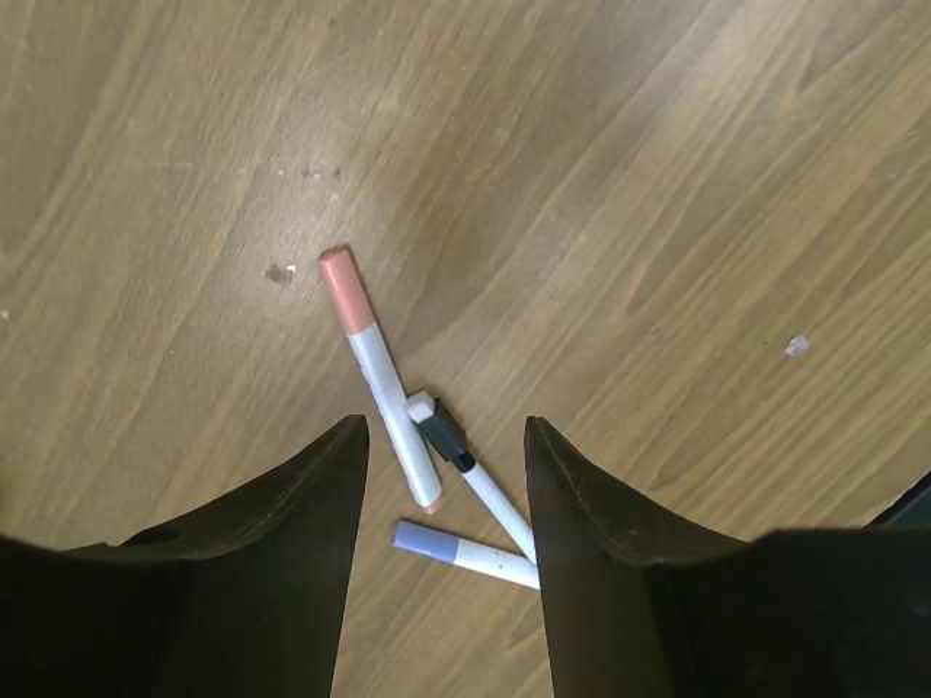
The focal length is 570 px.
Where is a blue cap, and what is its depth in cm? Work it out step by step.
Pixel: (418, 538)
Endpoints: (394, 531), (456, 551)
Apparent size = √((456 - 394)² + (551 - 531)²) = 65 px
True size ≈ 3.1 cm
Depth = focal length · true size / apparent size = 570 · 3.1 / 65 = 27.2 cm
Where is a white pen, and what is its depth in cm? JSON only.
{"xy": [338, 265], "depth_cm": 21.1}
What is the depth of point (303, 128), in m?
0.20
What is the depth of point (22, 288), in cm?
21.5
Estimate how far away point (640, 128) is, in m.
0.20
